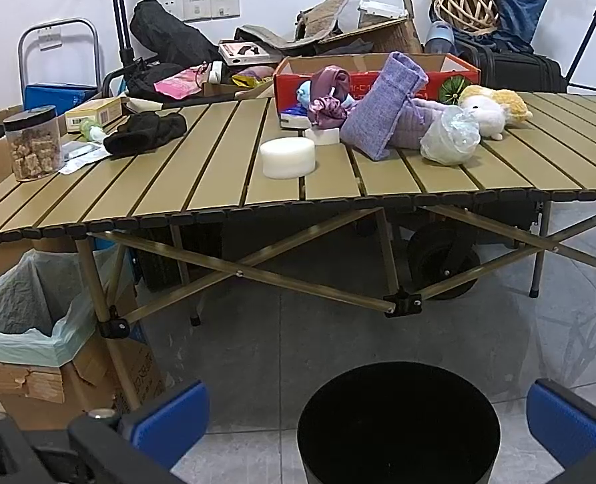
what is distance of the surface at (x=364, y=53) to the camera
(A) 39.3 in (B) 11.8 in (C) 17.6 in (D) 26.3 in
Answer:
A
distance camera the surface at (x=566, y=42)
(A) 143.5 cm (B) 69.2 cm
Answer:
A
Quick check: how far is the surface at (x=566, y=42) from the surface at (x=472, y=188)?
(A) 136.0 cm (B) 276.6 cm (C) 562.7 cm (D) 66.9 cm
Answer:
A
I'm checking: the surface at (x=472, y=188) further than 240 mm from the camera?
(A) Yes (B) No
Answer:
A
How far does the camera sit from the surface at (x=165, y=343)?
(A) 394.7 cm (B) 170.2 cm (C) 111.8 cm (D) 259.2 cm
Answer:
C
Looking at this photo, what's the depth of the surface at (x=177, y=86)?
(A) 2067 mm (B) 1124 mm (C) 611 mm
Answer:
B
